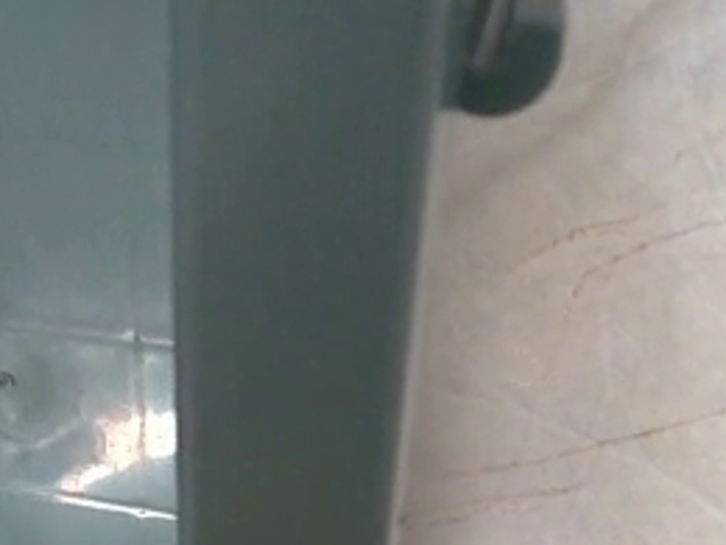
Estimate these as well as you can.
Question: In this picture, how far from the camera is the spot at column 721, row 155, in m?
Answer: I'd estimate 0.181 m.

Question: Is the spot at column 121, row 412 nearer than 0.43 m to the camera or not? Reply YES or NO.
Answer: YES

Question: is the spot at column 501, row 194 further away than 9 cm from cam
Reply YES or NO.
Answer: YES

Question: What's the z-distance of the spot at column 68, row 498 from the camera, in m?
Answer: That's 0.199 m.

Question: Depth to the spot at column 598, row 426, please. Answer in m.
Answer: Depth: 0.192 m.

